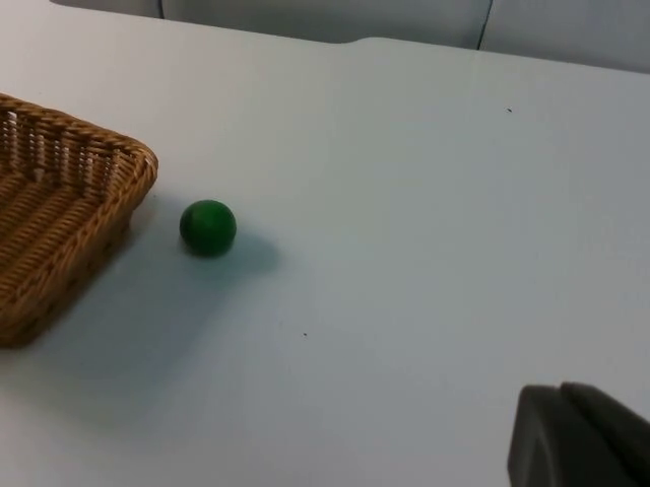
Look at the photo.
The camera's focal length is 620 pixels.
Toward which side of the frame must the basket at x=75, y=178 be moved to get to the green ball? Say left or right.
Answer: right
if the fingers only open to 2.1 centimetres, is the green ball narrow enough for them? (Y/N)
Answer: N.
